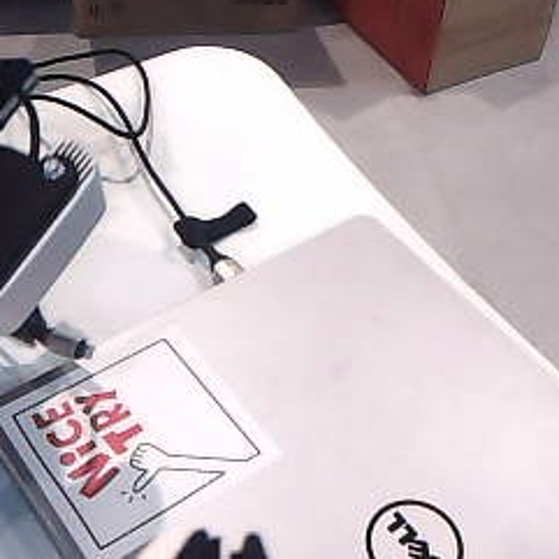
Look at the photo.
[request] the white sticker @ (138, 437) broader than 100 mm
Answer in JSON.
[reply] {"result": false}
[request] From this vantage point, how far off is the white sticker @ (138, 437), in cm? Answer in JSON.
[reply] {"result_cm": 45.5}
